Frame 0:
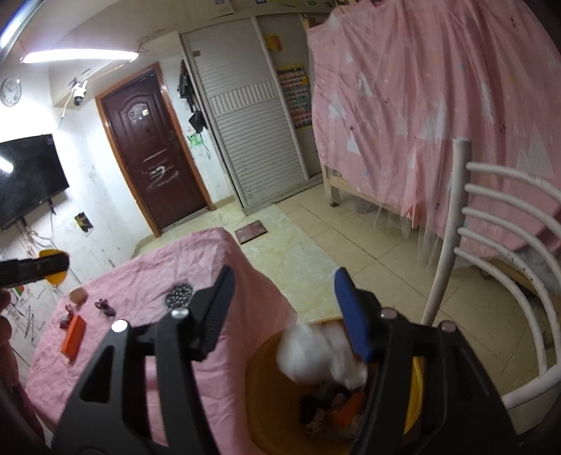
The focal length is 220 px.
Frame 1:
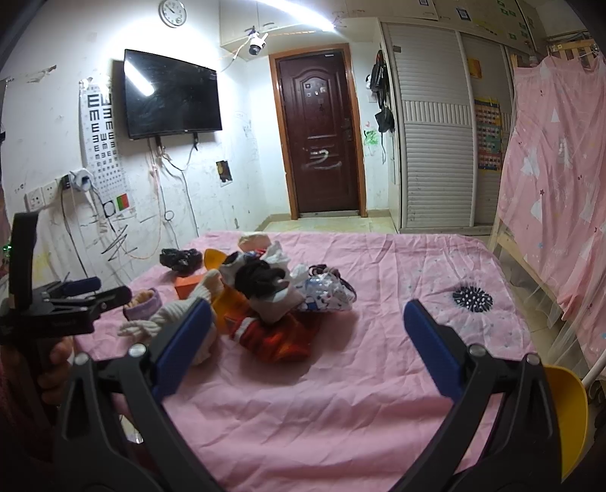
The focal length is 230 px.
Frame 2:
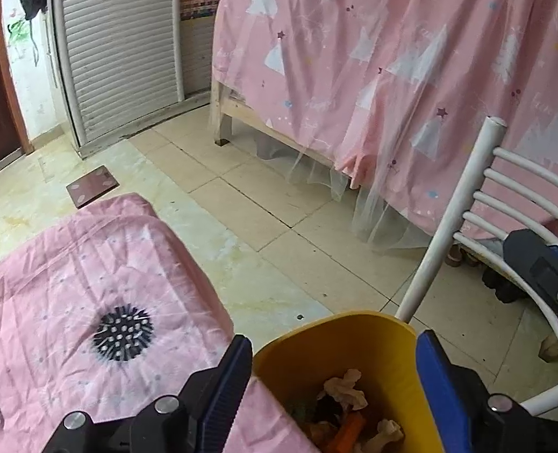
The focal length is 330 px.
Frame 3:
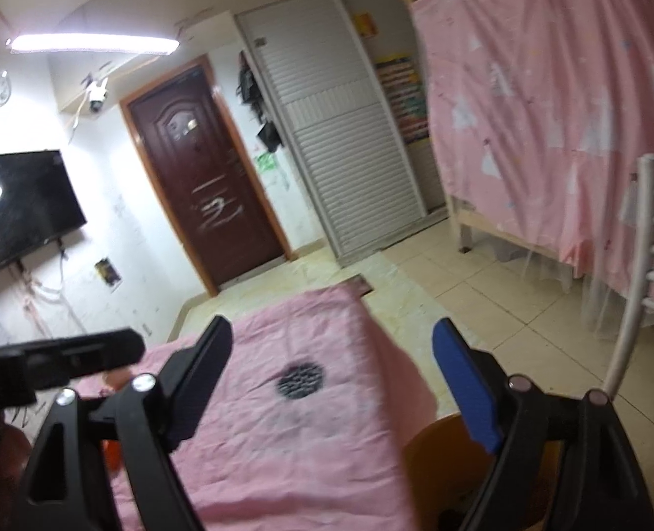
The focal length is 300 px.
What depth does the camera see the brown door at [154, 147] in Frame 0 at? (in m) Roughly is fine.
2.2 meters
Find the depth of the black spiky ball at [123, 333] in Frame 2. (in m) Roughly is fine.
0.2 meters
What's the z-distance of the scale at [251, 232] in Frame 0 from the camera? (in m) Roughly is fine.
1.9 meters
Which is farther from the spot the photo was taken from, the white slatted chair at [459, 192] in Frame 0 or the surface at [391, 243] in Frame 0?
the surface at [391, 243] in Frame 0
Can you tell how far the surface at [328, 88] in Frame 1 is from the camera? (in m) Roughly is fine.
2.3 meters
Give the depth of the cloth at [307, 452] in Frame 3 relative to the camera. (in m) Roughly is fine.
0.2 meters
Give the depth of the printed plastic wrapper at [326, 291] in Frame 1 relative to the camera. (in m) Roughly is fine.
0.2 meters
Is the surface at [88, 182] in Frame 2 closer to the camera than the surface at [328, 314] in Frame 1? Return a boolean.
false
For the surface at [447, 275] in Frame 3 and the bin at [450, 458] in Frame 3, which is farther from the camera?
the surface at [447, 275] in Frame 3
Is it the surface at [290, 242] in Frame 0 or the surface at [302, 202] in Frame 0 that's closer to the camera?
the surface at [290, 242] in Frame 0
